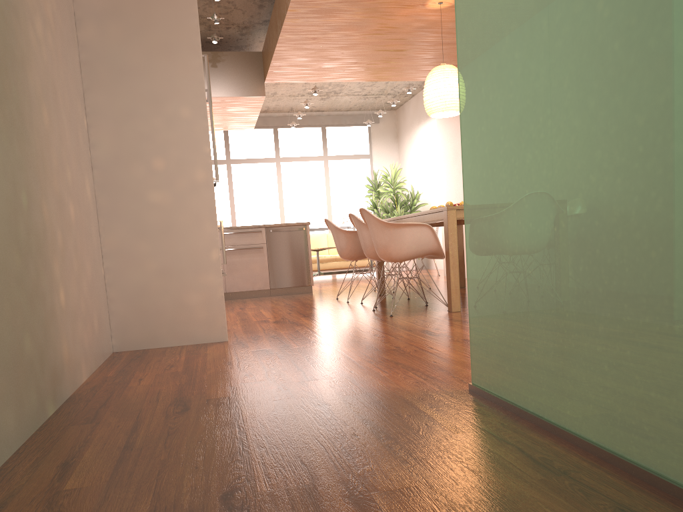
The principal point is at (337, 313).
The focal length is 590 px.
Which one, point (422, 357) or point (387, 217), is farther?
point (387, 217)

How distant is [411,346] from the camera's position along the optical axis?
321 cm

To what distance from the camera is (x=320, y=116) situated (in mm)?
12346

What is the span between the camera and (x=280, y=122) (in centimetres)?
1219

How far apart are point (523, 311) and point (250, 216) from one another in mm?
10950

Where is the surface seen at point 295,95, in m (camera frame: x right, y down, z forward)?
(-0.78, -4.03, 10.88)

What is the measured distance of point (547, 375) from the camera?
5.53ft

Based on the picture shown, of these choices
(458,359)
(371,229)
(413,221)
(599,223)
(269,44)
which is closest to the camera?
(599,223)

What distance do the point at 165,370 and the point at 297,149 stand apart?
33.0 ft

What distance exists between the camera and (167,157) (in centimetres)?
368

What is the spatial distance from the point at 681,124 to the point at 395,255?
3.48m

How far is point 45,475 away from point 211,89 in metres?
7.00

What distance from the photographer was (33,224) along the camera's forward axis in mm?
2271

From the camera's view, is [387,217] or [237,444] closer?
[237,444]

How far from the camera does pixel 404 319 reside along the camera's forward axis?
433 cm

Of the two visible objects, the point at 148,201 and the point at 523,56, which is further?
the point at 148,201

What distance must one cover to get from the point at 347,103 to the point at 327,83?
1.59 m

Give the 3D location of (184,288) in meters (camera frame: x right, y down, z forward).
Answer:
(-0.98, -0.16, 3.78)

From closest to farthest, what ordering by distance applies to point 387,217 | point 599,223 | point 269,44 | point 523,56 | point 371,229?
point 599,223
point 523,56
point 371,229
point 269,44
point 387,217

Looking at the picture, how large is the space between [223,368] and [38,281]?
0.99 meters

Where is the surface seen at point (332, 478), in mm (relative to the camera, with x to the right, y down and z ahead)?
(-12, 409, 1459)

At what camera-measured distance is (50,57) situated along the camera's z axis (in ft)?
9.17

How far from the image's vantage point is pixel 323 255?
35.5ft
